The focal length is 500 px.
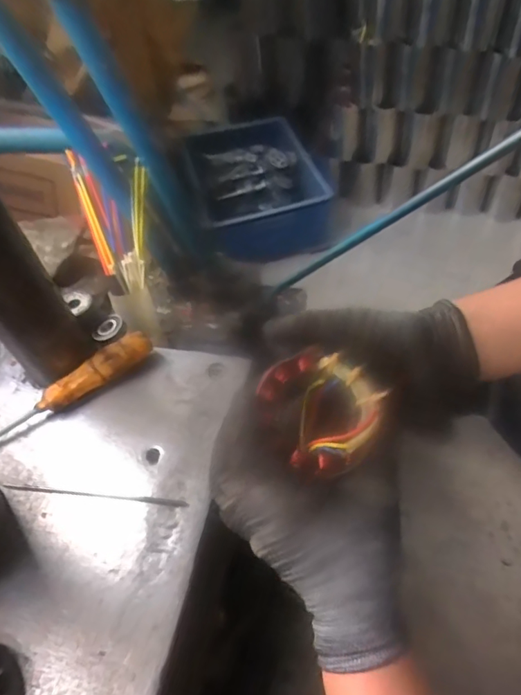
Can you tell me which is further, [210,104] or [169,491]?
[210,104]

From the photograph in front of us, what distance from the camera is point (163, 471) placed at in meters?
0.438

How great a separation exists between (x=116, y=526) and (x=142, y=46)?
0.963m

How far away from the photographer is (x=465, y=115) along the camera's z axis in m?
1.078

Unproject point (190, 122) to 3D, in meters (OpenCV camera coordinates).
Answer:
(-0.164, -0.548, 1.290)

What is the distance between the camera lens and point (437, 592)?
717mm

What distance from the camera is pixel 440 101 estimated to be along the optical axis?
107.9 cm

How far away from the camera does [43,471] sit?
0.452 meters

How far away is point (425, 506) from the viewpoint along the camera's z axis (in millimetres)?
797

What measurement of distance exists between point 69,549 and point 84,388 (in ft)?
0.484

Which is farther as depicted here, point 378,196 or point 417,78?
point 378,196

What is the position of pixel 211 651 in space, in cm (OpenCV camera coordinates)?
(-6.1, 38.7, 61.6)

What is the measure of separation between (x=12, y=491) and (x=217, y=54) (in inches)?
48.37

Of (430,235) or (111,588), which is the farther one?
(430,235)

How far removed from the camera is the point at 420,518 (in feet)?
2.575

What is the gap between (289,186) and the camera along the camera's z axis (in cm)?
129.7

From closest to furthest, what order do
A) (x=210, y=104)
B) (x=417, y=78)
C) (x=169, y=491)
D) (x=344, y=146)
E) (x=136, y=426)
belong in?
1. (x=169, y=491)
2. (x=136, y=426)
3. (x=417, y=78)
4. (x=344, y=146)
5. (x=210, y=104)

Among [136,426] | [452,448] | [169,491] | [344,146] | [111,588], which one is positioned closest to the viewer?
[111,588]

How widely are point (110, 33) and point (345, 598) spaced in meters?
1.050

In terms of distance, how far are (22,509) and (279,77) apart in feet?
3.953

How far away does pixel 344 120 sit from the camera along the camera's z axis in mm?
1217

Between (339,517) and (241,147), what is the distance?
1166 millimetres

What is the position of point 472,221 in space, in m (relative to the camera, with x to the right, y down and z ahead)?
(0.557, -0.325, 1.274)
